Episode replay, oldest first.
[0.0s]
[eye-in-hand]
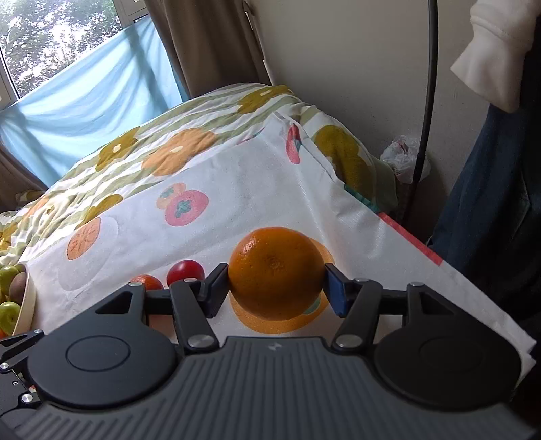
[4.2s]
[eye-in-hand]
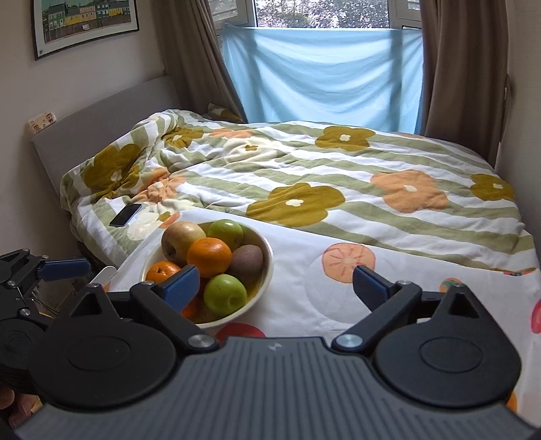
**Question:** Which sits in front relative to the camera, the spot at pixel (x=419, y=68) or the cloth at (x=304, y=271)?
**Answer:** The cloth at (x=304, y=271).

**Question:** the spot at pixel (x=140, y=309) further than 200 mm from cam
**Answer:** Nope.

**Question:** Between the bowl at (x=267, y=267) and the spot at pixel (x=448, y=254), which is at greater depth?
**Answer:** The spot at pixel (x=448, y=254).

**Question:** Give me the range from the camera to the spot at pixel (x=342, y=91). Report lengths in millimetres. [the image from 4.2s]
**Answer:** 1401 mm.

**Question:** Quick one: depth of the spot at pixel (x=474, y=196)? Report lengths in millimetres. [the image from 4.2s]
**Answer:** 708 mm.

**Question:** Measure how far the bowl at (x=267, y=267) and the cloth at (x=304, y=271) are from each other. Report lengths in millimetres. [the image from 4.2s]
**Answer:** 61 mm.

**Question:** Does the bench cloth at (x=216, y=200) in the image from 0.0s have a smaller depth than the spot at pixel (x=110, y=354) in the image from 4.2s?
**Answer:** Nope.

